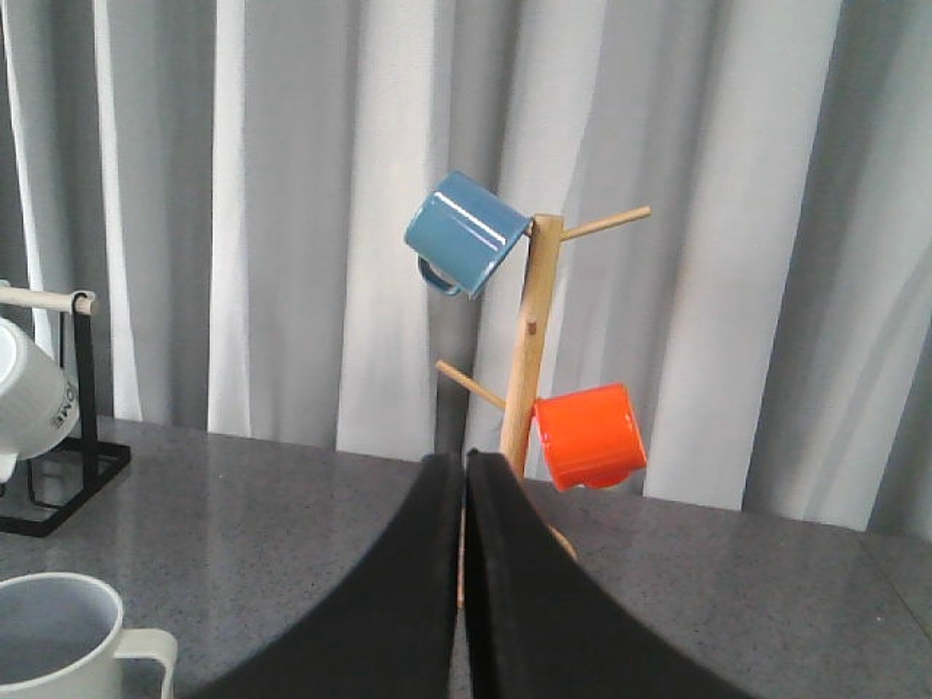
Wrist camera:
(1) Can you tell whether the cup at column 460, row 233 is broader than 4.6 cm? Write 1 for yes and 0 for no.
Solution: 1
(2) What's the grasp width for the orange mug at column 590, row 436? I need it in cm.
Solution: Around 6.9 cm.
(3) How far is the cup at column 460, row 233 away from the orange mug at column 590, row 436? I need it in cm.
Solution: Around 17.1 cm.
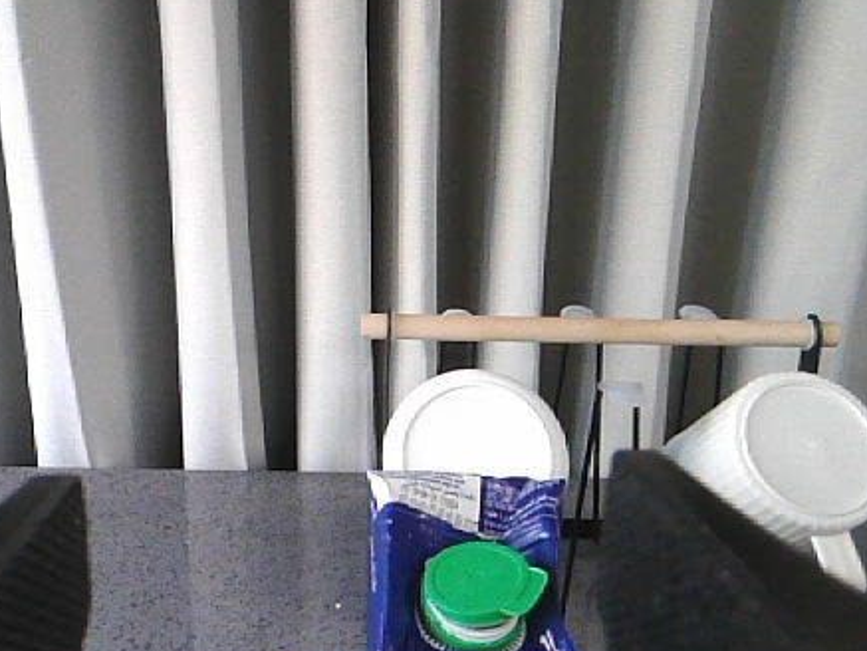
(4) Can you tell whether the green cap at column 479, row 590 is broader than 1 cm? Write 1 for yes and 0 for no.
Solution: 1
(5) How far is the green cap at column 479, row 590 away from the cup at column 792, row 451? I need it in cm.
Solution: Around 23.7 cm.
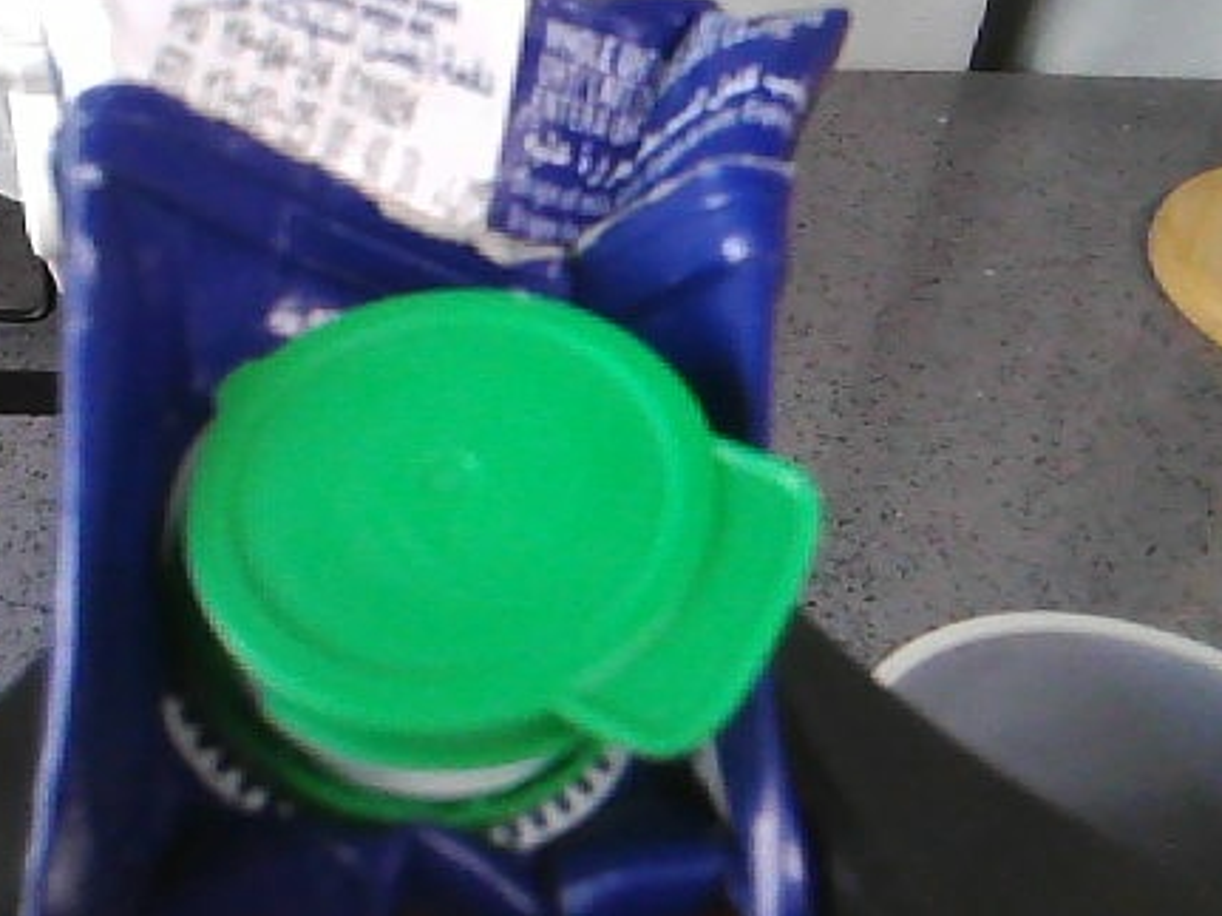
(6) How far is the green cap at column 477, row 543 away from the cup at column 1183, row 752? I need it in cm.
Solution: Around 19.2 cm.
